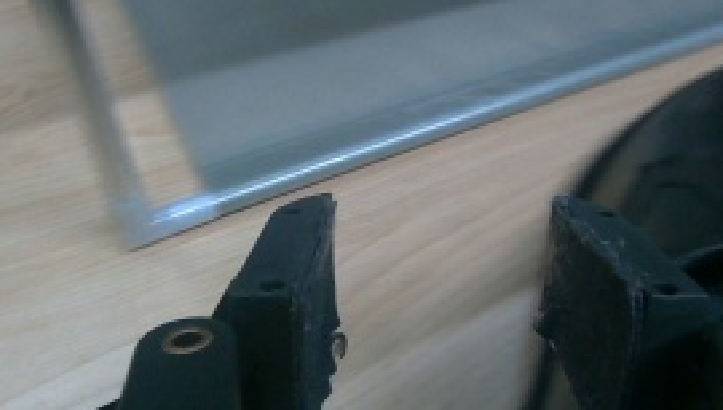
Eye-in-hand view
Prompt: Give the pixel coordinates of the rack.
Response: column 424, row 25

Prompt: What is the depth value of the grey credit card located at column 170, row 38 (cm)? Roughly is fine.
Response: not in view

